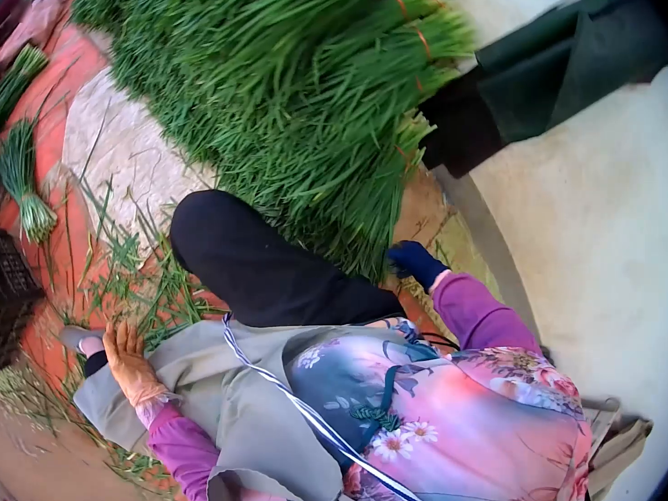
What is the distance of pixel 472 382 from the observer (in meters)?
0.181

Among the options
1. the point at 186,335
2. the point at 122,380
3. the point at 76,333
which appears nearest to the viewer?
the point at 122,380

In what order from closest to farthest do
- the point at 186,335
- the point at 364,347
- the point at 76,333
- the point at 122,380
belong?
the point at 364,347 → the point at 122,380 → the point at 186,335 → the point at 76,333

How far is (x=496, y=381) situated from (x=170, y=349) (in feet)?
1.683

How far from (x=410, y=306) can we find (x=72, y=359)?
1.119 m

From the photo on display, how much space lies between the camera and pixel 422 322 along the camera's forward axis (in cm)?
85.5

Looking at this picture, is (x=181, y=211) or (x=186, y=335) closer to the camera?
(x=181, y=211)

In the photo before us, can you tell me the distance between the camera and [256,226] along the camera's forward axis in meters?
0.339

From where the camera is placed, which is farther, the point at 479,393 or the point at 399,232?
the point at 399,232

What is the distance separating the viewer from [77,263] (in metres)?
0.567

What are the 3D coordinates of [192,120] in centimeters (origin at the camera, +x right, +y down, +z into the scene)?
(-34.2, -32.7, 57.5)

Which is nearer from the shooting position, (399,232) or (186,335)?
(186,335)

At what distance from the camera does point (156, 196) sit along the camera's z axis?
0.654 metres

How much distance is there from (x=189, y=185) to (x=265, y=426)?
669 millimetres

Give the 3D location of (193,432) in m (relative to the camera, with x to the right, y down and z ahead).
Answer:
(-0.198, 0.274, 0.310)

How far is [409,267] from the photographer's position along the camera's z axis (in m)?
0.549

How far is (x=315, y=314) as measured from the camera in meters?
0.348

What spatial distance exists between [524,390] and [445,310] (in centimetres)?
30.3

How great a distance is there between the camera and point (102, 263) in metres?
0.602

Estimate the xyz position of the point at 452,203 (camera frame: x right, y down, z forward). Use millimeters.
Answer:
(419, -160, 905)

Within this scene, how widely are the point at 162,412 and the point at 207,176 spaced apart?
0.603 m

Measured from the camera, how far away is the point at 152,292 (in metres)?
0.649

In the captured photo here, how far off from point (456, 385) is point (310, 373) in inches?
5.54
